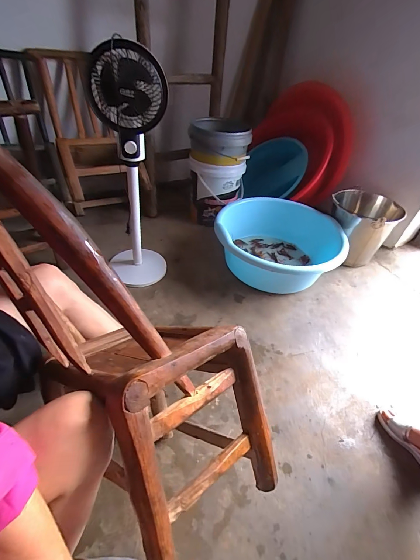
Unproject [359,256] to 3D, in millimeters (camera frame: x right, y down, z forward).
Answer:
(722, -115, 1362)

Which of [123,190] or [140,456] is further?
[123,190]

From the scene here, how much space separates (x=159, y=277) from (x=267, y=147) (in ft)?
3.26

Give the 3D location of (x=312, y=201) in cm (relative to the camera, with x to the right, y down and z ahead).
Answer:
(58.9, -44.7, 161.8)

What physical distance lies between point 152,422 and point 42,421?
134 mm

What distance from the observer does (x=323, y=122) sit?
4.880ft

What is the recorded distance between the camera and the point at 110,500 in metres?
0.67

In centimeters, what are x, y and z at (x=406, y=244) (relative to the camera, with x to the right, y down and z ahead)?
(106.4, -19.5, 153.3)

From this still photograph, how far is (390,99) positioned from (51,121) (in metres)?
1.50

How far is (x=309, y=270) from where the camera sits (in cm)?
104.8

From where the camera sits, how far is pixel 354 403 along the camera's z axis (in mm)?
906

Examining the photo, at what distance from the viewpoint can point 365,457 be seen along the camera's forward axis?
78.8 cm

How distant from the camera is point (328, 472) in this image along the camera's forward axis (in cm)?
76.1

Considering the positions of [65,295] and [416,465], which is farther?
[416,465]

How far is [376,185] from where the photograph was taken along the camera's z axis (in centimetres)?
143.6

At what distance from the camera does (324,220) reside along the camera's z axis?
1347 mm

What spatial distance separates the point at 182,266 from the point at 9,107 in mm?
790

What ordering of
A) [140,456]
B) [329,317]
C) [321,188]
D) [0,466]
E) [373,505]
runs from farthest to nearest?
1. [321,188]
2. [329,317]
3. [373,505]
4. [140,456]
5. [0,466]

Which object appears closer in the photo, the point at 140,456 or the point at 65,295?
the point at 140,456

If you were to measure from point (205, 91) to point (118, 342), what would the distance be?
1.16 m

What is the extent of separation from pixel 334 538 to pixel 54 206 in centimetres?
89.8

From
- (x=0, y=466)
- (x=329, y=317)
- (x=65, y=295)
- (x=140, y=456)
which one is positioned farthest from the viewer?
(x=329, y=317)

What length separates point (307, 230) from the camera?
1.39 m
